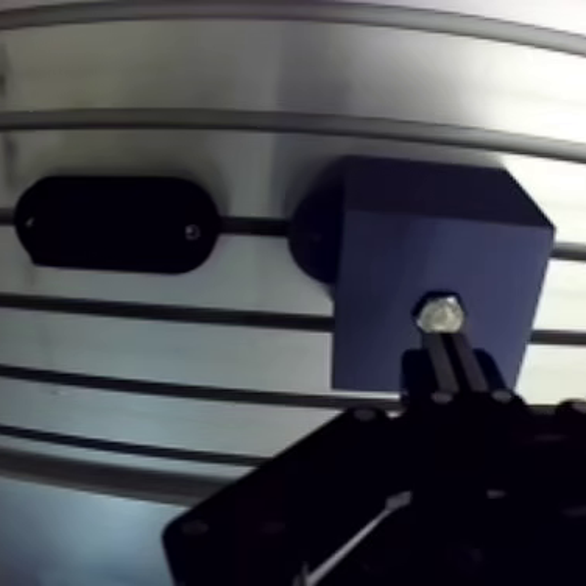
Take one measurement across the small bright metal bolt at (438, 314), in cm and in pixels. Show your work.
True size ≈ 1.8 cm
Edges: (416, 314), (463, 314)
Size in the image = 463 - 416 = 47 px
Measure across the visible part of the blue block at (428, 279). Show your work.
True size ≈ 7.3 cm
Edges: (339, 272), (539, 289)
Size in the image = √((539 - 339)² + (289 - 272)²) = 201 px
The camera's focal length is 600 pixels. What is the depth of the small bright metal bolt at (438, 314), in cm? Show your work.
Distance = focal length × true size / size in the image = 600 × 1.8 / 47 = 23.0 cm
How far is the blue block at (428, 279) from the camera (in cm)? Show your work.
Distance = focal length × true size / size in the image = 600 × 7.3 / 201 = 21.8 cm
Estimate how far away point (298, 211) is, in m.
0.266
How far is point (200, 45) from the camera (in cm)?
23.4
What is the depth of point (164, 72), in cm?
23.9
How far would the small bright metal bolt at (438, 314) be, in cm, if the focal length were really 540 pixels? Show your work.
Distance = focal length × true size / size in the image = 540 × 1.8 / 47 = 20.7 cm
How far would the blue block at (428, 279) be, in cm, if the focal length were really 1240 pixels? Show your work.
Distance = focal length × true size / size in the image = 1240 × 7.3 / 201 = 45.0 cm
